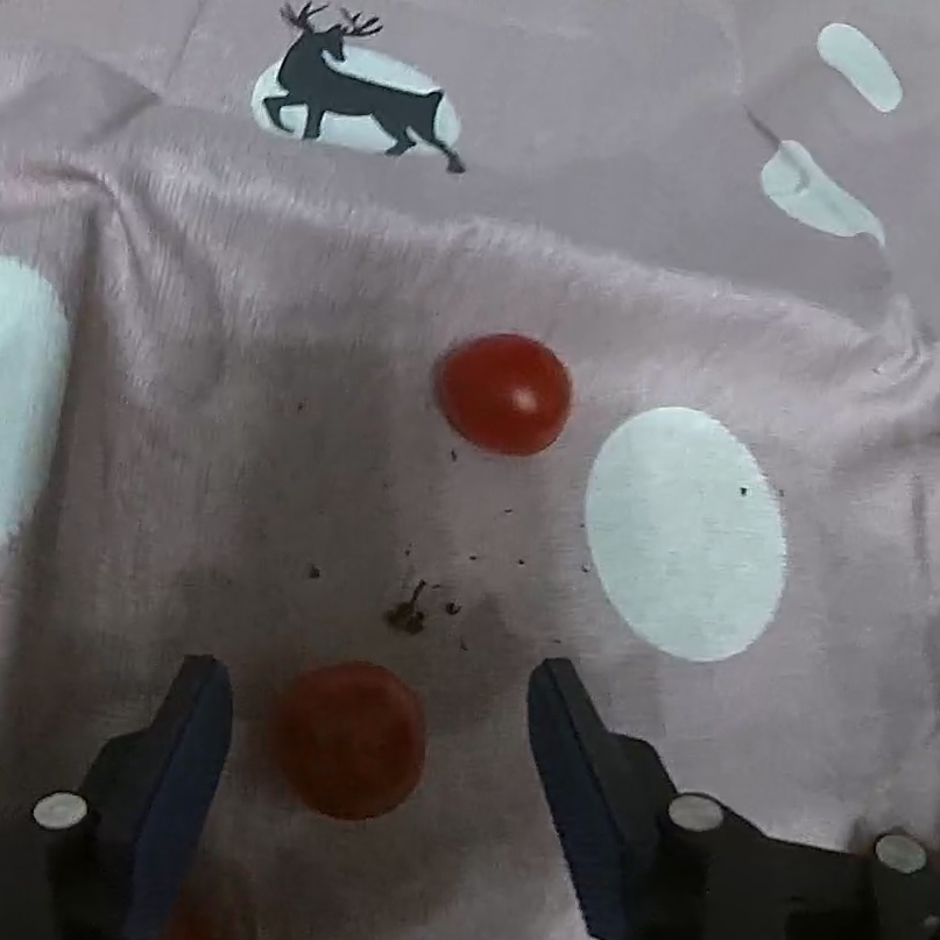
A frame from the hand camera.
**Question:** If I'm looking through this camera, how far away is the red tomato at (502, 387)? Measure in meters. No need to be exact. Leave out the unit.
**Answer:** 0.15

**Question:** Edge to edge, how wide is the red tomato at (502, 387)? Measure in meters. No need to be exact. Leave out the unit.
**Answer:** 0.03

